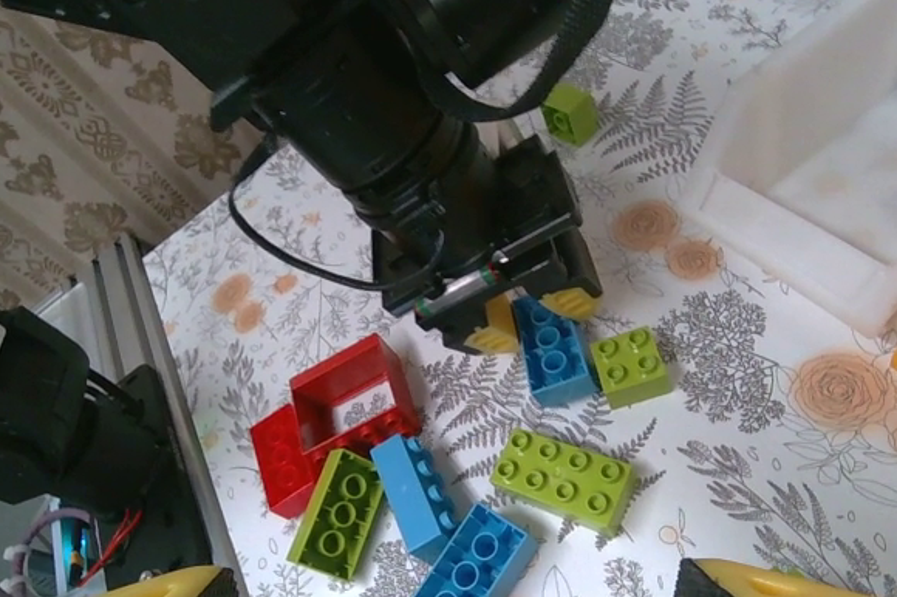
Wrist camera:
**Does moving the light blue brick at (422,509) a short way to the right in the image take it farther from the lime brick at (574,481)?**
no

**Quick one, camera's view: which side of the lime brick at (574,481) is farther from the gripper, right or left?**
right

